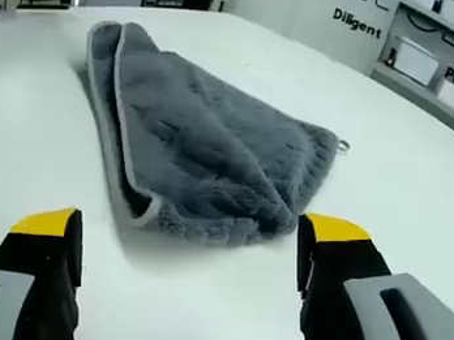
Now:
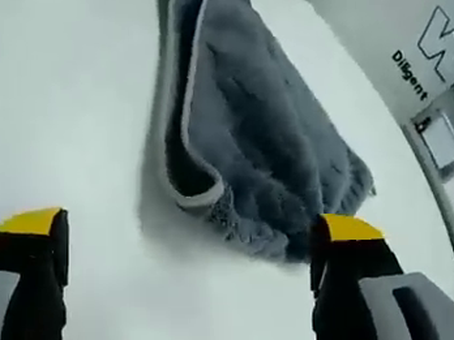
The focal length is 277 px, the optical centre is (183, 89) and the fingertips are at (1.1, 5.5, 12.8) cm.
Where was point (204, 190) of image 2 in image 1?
[150, 210]
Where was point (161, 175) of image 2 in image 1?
[124, 213]
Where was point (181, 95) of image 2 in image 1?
[121, 152]
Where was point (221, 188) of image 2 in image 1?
[158, 202]
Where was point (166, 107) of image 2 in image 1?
[113, 165]
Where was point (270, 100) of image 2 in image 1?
[192, 125]
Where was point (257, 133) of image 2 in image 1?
[191, 153]
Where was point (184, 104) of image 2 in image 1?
[124, 158]
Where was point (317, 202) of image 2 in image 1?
[262, 181]
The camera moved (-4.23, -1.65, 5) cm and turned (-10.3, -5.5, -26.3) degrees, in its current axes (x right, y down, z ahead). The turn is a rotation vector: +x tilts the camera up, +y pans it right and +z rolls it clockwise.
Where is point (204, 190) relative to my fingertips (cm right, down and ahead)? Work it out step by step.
In image 1: (150, 210)
Lens distortion: too large to triangulate
Depth by eye ≈ 13.8 cm
Right of the camera ≈ 1.1 cm
Down from the camera ≈ 5.3 cm
From the fingertips = (right, down, depth) - fingertips = (1.1, 5.3, 13.8) - (1.1, 5.5, 12.8) = (0.0, -0.2, 1.0) cm
Between the fingers? maybe
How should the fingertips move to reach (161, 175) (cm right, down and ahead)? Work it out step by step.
In image 1: (124, 213)
Lens distortion: too large to triangulate
Depth by eye ≈ 16.1 cm
Right of the camera ≈ -1.4 cm
Down from the camera ≈ 5.2 cm
From the fingertips = (right, down, depth) - fingertips = (-1.4, 5.2, 16.1) - (1.1, 5.5, 12.8) = (-2.5, -0.3, 3.3) cm
Between the fingers? no
